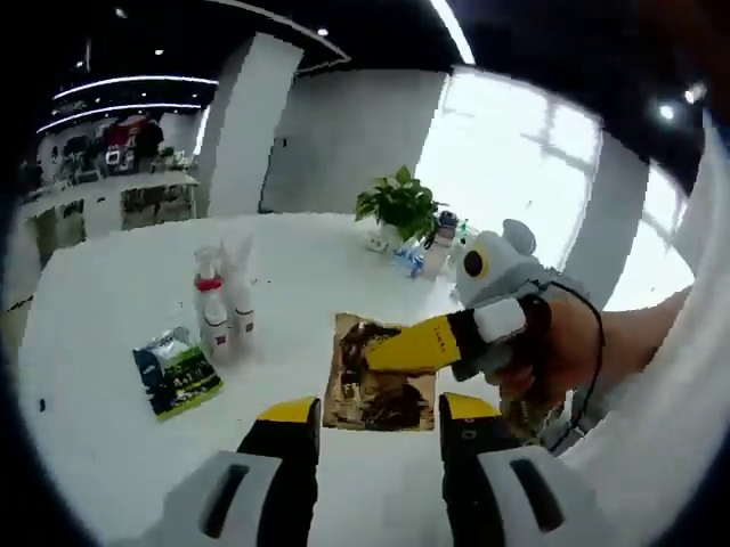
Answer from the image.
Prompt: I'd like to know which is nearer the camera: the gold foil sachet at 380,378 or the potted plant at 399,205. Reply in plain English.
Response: Of the gold foil sachet at 380,378 and the potted plant at 399,205, nearest the camera position is the gold foil sachet.

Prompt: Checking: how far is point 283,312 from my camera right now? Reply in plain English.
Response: From where the picture was taken, point 283,312 is about 46.4 cm away.

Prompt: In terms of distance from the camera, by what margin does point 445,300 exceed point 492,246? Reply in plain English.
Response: From the viewpoint, point 445,300 is farther than point 492,246 by approximately 61.2 cm.

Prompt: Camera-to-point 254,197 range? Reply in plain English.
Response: The range from the camera to point 254,197 is 244.3 cm.

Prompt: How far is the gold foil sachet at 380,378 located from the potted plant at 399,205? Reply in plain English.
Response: Between the gold foil sachet at 380,378 and the potted plant at 399,205, the distance is 89.8 cm.

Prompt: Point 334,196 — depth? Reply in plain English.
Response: Relative to the camera, point 334,196 sits at a depth of 270.3 cm.

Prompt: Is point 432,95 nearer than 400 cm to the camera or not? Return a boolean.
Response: True

